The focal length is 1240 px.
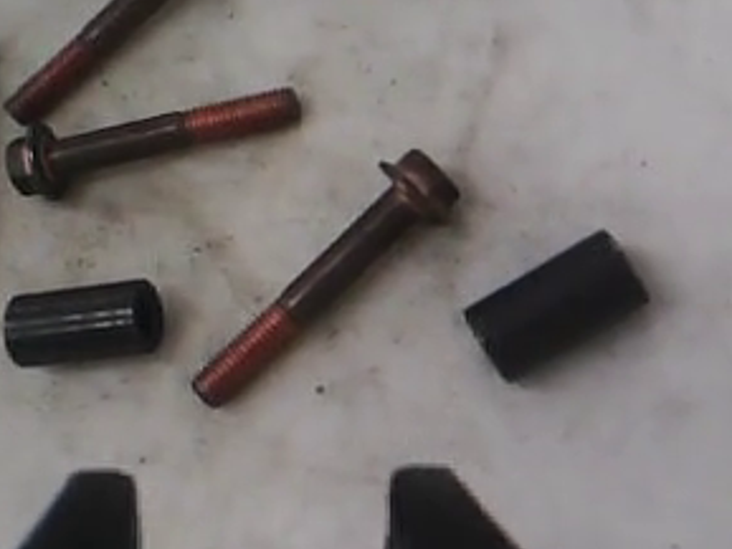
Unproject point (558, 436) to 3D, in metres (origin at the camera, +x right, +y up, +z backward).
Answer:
(0.040, -0.033, -0.264)

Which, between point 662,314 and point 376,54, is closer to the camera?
point 662,314

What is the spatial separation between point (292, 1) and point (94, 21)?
0.053 meters

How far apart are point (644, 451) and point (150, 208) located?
13.1 cm

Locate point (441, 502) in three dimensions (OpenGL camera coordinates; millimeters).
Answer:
(6, -20, -110)

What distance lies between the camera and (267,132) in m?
0.304

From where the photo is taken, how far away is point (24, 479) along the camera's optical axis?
0.293 meters

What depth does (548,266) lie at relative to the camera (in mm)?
262

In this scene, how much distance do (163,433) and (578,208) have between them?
107mm

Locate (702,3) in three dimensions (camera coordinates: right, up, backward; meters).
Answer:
(0.075, 0.061, -0.285)

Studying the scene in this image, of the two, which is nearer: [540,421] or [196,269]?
[540,421]

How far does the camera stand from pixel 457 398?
272 millimetres

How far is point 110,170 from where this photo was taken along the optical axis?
0.314m

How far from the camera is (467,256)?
11.06 inches

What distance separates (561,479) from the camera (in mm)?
261

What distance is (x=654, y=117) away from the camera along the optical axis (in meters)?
0.279

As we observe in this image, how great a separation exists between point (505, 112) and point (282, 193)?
56 mm

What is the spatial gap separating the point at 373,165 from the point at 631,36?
0.065 meters

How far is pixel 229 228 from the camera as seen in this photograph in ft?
0.982

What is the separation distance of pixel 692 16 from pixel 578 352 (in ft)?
0.267
